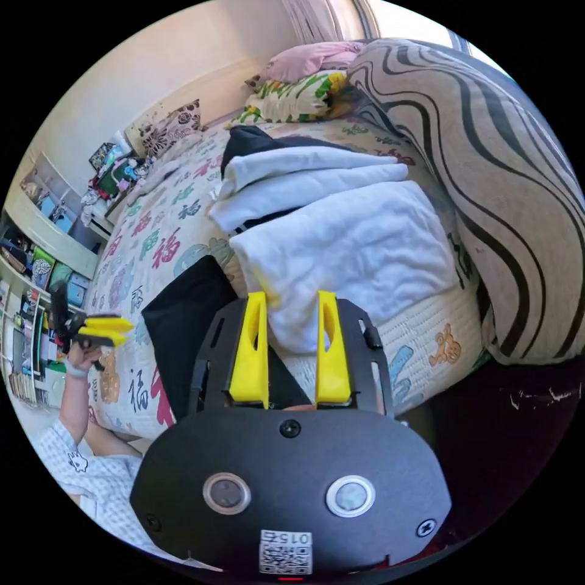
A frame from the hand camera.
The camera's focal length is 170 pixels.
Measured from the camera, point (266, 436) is 4 centimetres away.
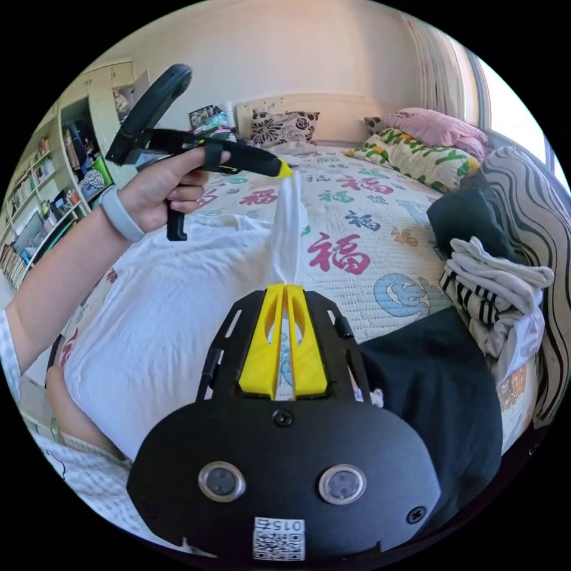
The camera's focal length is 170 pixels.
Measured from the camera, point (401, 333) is 16 centimetres away.
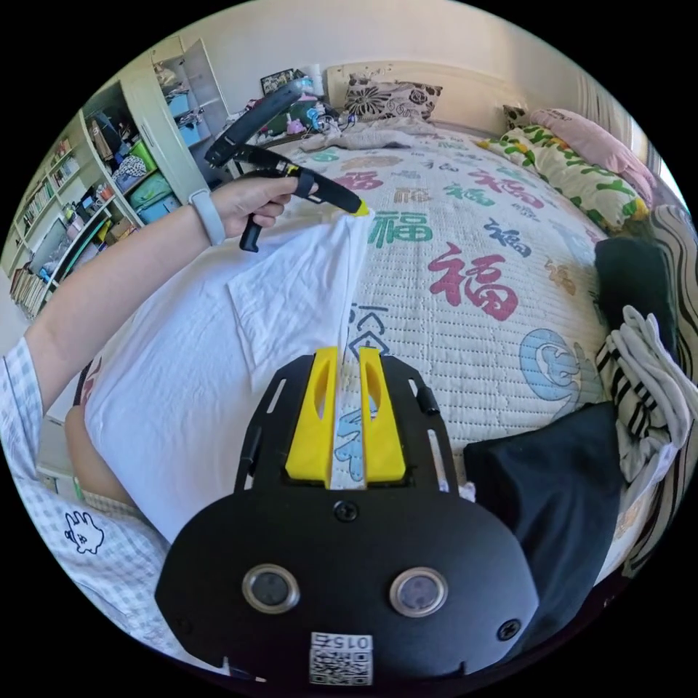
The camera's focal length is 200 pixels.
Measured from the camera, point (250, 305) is 24 centimetres away.
